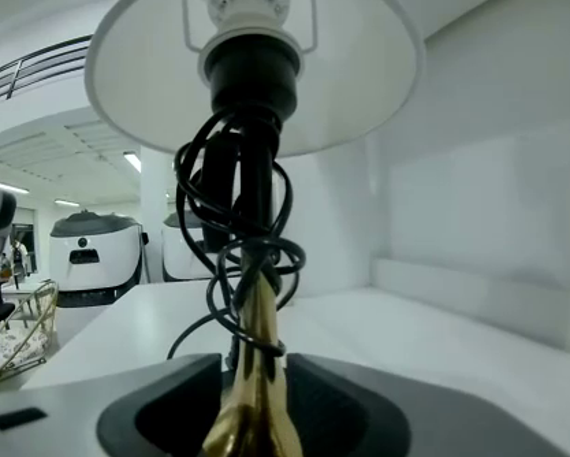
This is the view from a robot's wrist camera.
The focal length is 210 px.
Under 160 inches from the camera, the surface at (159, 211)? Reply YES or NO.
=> YES
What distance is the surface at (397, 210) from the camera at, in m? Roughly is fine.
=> 0.42
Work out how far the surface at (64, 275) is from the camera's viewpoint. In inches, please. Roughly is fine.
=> 26
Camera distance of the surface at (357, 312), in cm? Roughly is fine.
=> 32
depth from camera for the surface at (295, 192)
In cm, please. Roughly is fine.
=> 38
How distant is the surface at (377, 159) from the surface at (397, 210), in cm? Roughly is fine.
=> 12
